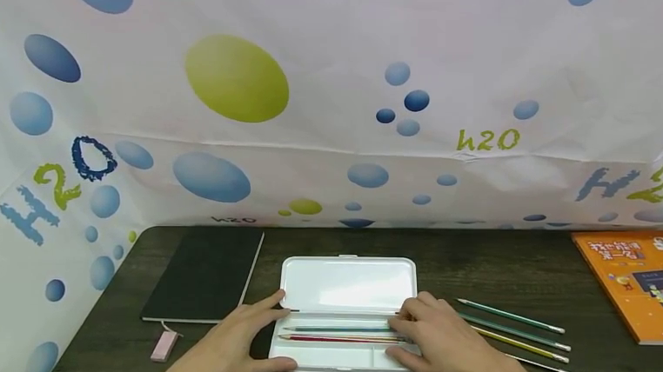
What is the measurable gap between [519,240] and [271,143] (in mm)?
472

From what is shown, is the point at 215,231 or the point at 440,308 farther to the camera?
the point at 215,231

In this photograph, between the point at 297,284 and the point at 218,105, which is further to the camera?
the point at 297,284

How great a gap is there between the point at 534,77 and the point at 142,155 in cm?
54.9

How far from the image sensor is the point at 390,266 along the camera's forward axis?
0.613 m

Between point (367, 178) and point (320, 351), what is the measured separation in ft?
0.891

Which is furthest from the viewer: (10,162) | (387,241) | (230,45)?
(387,241)

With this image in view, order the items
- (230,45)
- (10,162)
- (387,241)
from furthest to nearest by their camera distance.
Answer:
(387,241), (10,162), (230,45)

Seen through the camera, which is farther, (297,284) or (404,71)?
(297,284)

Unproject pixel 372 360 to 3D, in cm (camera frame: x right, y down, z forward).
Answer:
(5.5, 25.8, 54.0)

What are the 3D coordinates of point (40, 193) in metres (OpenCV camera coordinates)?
(-0.395, 0.011, 0.559)

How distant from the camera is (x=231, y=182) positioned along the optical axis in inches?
25.20

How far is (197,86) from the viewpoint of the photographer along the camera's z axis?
0.495 m

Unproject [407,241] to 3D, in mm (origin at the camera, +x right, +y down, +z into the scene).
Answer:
(138, 112, 737)

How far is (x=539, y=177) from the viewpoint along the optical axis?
0.554 meters

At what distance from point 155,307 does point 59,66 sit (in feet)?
1.280

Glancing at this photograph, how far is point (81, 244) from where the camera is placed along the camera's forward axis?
0.622 metres

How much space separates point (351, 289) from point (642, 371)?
0.386 meters

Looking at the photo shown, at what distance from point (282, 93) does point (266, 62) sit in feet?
0.149

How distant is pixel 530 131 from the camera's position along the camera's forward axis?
50.1 centimetres

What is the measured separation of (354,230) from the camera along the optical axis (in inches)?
30.74

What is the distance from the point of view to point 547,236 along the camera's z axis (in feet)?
2.356

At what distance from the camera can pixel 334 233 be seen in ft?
2.612
